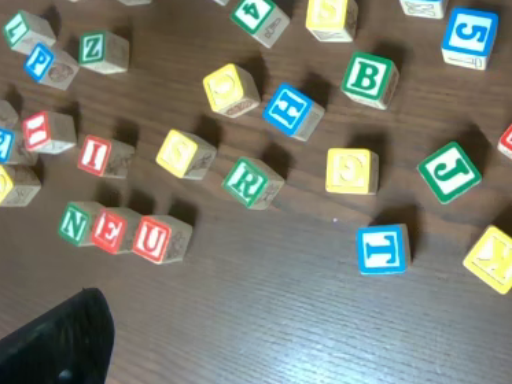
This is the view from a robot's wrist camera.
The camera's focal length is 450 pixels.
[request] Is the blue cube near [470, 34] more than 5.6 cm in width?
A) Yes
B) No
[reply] B
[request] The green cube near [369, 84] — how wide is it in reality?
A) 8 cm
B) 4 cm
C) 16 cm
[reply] B
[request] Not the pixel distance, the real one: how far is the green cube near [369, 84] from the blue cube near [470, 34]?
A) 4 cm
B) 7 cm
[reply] B
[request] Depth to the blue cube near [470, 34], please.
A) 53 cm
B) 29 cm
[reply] B
